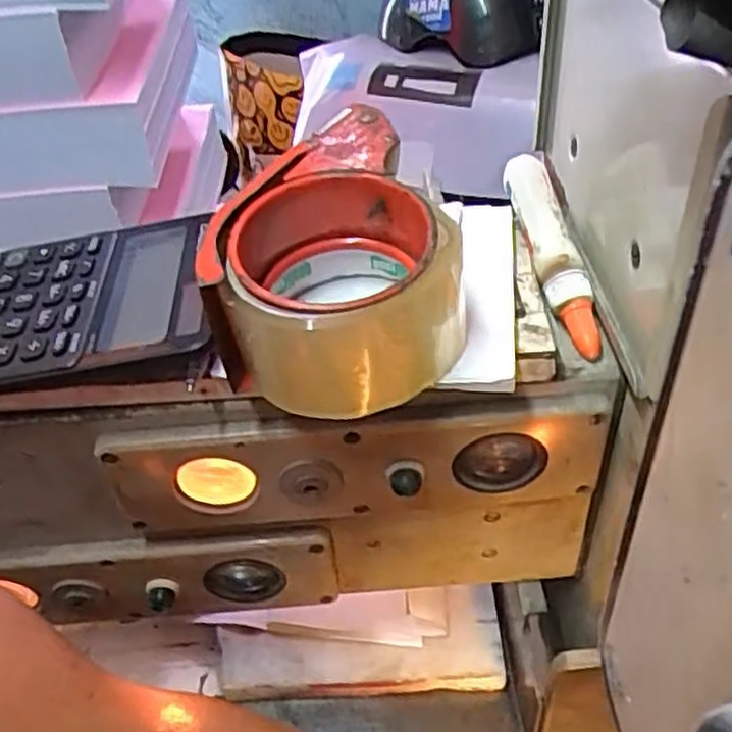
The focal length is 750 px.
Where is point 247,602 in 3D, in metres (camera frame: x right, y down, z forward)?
(-0.068, 0.136, 0.431)

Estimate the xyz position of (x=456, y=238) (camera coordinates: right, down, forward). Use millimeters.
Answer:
(33, -47, 278)

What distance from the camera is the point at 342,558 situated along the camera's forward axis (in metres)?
0.42

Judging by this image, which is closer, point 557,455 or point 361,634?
point 557,455

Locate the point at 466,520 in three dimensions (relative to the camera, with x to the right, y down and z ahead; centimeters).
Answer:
(5.4, 8.3, 40.5)

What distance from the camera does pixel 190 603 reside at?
42.5 cm

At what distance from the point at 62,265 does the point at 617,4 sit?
285mm

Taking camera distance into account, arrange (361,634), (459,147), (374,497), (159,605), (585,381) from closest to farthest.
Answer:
1. (585,381)
2. (374,497)
3. (159,605)
4. (361,634)
5. (459,147)

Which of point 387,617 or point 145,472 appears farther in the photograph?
point 387,617

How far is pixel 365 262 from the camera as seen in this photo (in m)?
0.34

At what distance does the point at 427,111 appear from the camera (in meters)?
0.92

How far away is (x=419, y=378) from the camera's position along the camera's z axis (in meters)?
0.29

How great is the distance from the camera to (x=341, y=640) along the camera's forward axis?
51.4 cm

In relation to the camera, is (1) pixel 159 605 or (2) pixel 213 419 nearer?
(2) pixel 213 419

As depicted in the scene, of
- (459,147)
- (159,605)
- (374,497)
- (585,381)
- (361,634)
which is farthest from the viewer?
(459,147)

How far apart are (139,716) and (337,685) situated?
0.803 ft

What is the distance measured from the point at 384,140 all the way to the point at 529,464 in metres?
0.17

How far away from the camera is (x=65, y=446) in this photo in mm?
347

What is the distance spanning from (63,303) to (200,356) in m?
0.07

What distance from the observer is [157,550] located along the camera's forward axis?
395 millimetres

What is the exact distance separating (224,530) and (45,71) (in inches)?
11.74

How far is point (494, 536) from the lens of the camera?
1.370ft

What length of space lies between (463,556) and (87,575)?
20.7 cm
